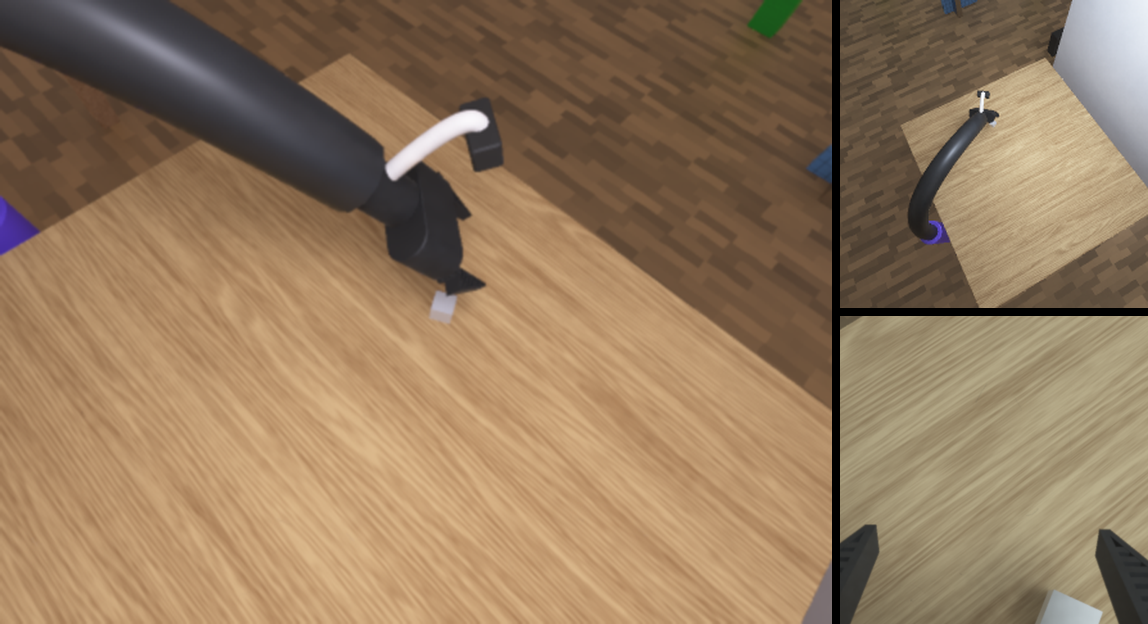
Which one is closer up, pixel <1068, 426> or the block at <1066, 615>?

block at <1066, 615>

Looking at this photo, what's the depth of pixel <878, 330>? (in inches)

9.9

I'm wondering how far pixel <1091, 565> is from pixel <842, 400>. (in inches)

6.6

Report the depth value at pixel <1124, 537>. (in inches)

8.3

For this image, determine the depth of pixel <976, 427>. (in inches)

9.1

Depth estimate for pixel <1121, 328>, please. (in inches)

9.8

